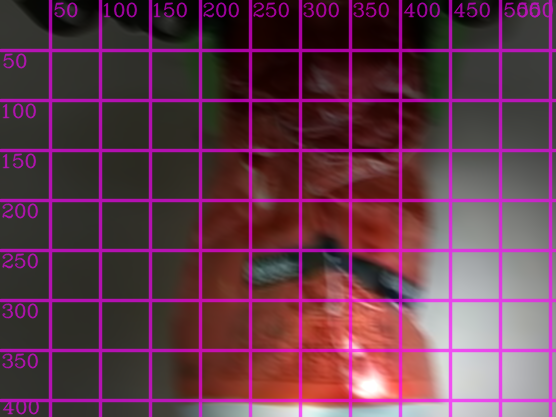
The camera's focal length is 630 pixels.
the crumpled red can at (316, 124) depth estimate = 116 millimeters.
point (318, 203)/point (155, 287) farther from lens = Point (155, 287).
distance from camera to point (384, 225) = 113 millimeters.
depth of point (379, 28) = 119 millimeters.
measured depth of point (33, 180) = 167 millimeters.
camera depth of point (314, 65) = 118 millimeters.
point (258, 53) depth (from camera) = 121 millimeters.
